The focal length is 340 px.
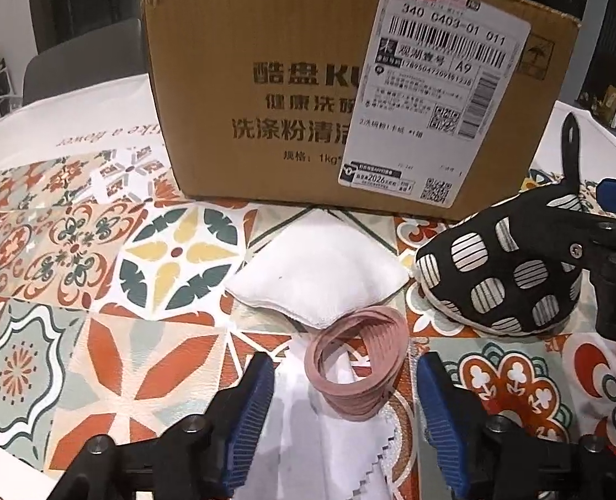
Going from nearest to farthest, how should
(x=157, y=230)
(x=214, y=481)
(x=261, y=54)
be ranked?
(x=214, y=481), (x=261, y=54), (x=157, y=230)

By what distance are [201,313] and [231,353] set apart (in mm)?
29

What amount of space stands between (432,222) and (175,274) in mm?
165

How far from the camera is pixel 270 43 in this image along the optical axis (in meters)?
0.145

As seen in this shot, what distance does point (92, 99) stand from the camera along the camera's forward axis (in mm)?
452

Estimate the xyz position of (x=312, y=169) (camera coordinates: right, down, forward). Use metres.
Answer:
(0.002, -0.048, 0.199)

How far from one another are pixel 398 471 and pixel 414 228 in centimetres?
14.6

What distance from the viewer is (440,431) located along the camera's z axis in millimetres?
80

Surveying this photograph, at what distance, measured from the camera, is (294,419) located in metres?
0.130

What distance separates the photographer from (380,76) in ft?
0.490

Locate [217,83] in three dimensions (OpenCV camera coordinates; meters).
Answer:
(-0.051, -0.091, 0.165)

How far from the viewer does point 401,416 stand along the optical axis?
13.0 cm

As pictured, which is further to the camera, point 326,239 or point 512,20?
point 326,239

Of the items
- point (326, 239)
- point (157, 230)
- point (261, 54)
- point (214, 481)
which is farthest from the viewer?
point (157, 230)

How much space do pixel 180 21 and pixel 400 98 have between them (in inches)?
4.84

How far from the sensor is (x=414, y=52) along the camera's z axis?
137mm

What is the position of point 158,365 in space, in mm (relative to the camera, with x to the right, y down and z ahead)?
(-75, 55, 148)

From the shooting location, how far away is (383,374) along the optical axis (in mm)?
122

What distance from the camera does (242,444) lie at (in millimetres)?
79

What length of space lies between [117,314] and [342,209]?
0.506 ft

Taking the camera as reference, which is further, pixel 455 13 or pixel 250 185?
pixel 250 185

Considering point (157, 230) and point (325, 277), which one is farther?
point (157, 230)

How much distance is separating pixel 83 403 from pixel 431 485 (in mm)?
168
